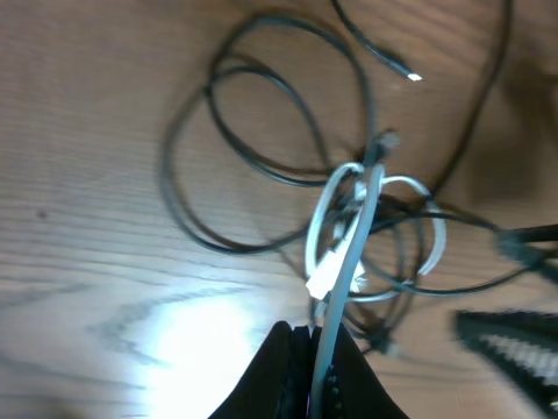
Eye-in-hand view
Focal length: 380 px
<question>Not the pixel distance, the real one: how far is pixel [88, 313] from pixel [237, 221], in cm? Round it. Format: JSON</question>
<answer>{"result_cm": 12}</answer>
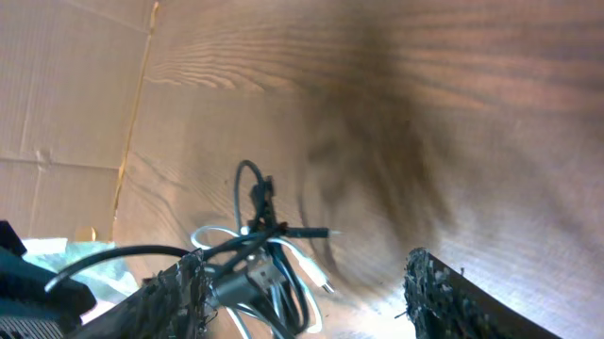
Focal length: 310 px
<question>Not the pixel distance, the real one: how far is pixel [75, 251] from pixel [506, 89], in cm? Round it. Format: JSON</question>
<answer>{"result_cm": 101}</answer>
